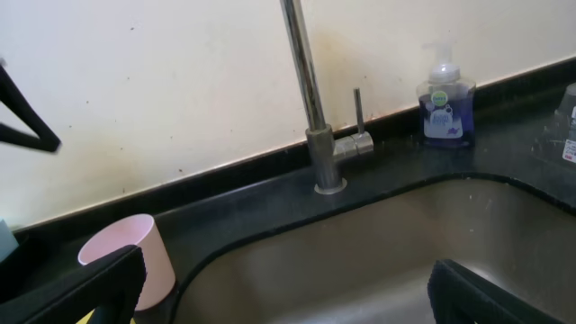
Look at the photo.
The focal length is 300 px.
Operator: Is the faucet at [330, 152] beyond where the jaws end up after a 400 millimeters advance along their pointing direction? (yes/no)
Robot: no
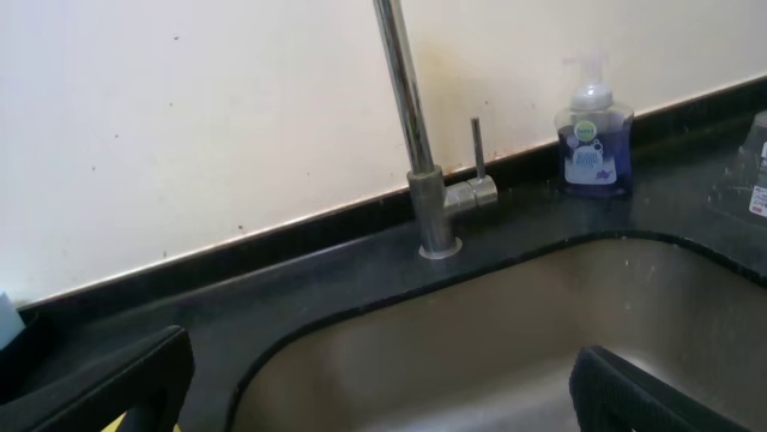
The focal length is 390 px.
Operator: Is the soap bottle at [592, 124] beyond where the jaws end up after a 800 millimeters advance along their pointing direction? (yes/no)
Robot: no
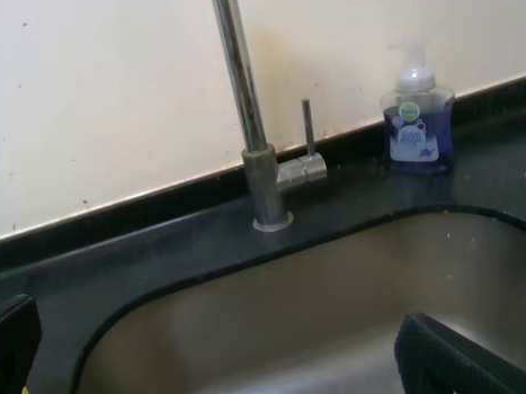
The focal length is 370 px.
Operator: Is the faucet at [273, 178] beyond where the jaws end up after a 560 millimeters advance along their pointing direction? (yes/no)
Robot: no
